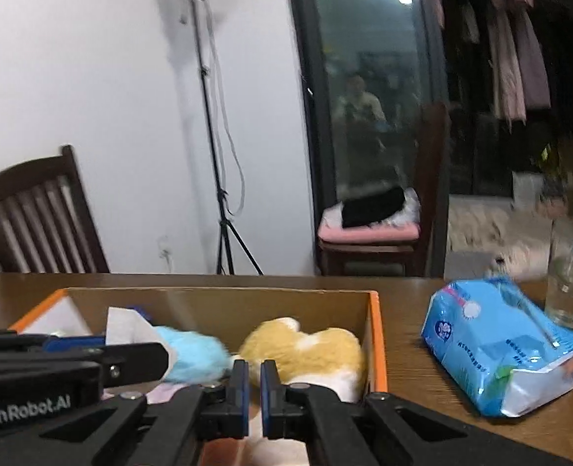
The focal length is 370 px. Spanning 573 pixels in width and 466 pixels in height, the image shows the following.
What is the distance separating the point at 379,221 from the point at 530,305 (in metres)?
1.185

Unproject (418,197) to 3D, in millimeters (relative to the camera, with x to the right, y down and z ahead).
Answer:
(521, -148, 1387)

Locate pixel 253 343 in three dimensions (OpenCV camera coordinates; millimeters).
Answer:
(-26, 86, 277)

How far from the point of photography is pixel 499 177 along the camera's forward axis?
2.945 meters

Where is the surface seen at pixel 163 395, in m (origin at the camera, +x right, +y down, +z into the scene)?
(-0.088, 0.116, 0.235)

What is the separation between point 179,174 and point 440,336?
5.219ft

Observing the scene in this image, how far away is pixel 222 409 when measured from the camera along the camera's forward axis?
0.289 ft

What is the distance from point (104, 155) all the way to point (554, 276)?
1299 millimetres

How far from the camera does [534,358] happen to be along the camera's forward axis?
0.213 m

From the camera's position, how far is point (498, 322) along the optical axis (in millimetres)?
248

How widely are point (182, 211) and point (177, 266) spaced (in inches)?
10.53

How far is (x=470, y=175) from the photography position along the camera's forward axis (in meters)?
3.006

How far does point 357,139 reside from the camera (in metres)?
1.732

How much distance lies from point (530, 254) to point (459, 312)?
1930 mm

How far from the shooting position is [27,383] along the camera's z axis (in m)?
0.073

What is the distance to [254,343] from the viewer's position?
0.905 ft

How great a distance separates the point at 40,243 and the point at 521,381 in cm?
102.5

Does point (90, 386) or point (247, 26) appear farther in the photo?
point (247, 26)

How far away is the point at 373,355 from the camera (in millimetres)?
222

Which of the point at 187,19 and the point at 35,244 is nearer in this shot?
the point at 35,244

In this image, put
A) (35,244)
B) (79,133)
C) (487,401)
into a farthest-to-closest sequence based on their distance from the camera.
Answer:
1. (79,133)
2. (35,244)
3. (487,401)

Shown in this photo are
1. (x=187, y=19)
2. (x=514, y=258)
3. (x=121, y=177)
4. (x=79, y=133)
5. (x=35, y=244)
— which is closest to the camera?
(x=35, y=244)

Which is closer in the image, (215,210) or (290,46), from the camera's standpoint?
(290,46)
